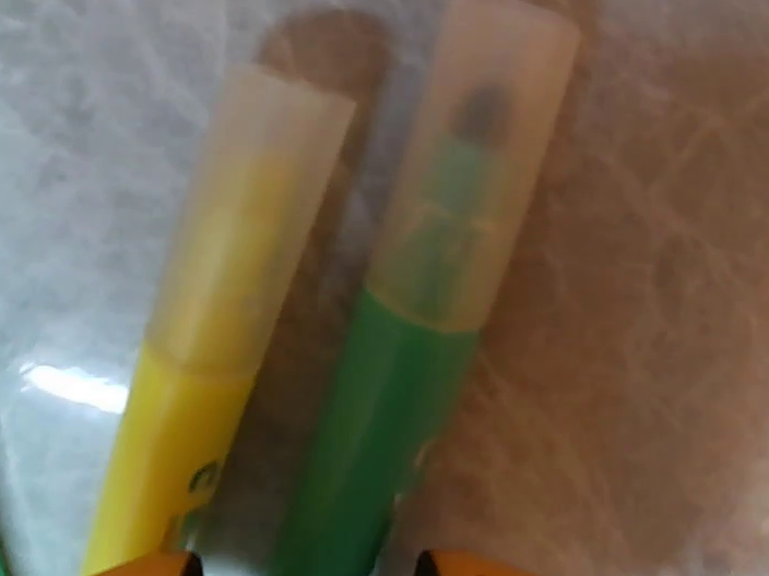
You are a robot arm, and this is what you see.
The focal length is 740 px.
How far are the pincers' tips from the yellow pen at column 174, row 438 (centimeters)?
2.6 cm
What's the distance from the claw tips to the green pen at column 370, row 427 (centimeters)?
2.5 cm
